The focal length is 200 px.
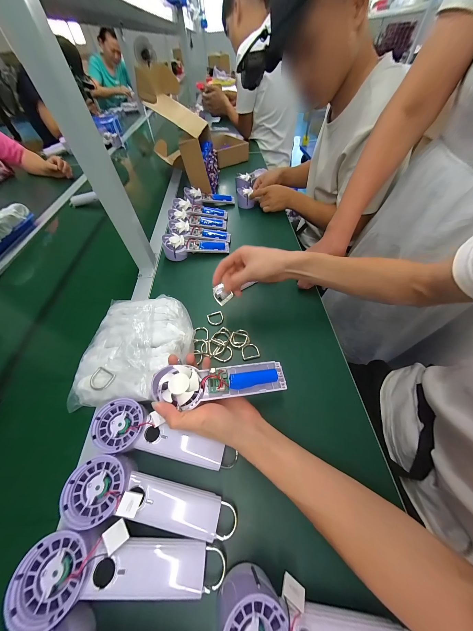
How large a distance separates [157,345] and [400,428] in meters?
0.47

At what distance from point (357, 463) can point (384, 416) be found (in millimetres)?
170

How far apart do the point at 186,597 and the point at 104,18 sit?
2.49m

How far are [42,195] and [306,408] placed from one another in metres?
1.62

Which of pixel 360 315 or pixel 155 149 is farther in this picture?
pixel 155 149

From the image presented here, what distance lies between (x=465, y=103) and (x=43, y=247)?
1.11m

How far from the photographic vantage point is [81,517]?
21.5 centimetres

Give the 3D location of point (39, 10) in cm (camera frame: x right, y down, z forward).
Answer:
(-22.0, -34.1, 22.3)

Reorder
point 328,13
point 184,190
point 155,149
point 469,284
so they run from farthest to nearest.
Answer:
1. point 155,149
2. point 184,190
3. point 328,13
4. point 469,284

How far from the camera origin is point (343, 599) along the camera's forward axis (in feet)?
0.67

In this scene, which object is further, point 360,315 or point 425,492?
point 360,315

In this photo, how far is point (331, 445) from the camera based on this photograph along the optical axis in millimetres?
308

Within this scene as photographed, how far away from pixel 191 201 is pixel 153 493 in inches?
29.12

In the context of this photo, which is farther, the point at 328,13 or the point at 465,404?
the point at 328,13

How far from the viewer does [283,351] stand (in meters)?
0.43

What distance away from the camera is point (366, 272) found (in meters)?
0.34

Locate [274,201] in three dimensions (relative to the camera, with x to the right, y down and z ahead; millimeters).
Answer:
(123, -367, 643)

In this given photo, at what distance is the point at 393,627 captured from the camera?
0.613 feet

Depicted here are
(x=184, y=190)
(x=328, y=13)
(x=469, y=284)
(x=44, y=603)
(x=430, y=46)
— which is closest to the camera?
(x=44, y=603)

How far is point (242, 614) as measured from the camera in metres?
0.17

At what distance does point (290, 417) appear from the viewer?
35.2cm

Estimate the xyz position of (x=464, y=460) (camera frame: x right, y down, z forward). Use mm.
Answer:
(290, 184, 254)

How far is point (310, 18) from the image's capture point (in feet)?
1.25
